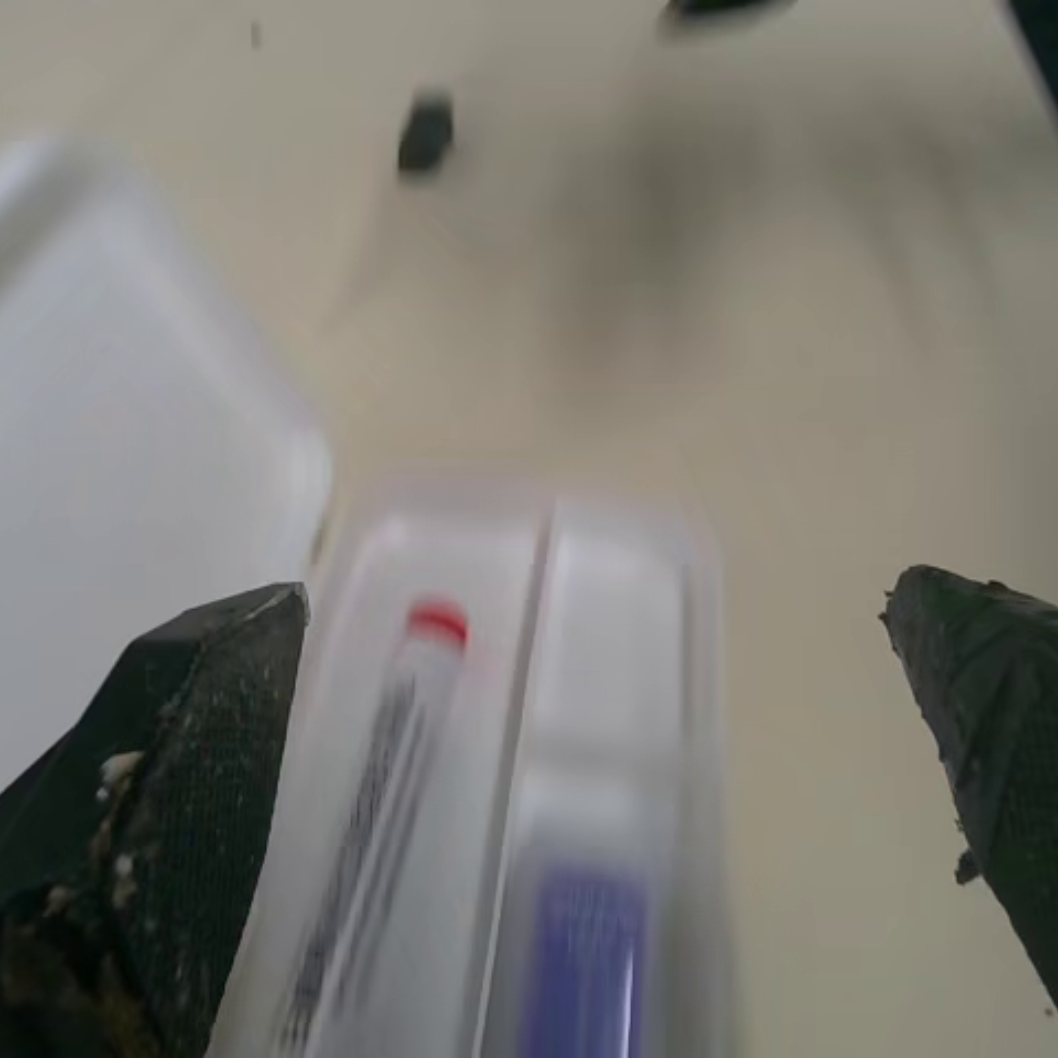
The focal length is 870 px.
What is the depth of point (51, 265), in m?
0.14
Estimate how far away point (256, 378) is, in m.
0.19
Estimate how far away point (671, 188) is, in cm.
32.1
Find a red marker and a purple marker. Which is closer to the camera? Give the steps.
Red marker: pixel (382, 739), depth ≈ 16.9 cm
Purple marker: pixel (591, 973), depth ≈ 14.1 cm
Compare the depths: 14.1 < 16.9
Closer: purple marker
